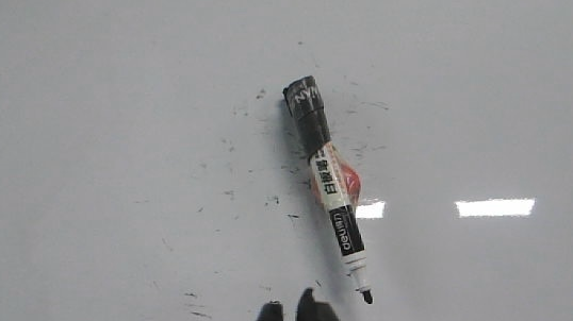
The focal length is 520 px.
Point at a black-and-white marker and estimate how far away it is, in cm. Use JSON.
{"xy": [329, 192], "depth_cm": 30.3}
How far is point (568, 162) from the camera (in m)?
0.33
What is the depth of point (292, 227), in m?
0.33
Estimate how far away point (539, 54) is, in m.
0.33
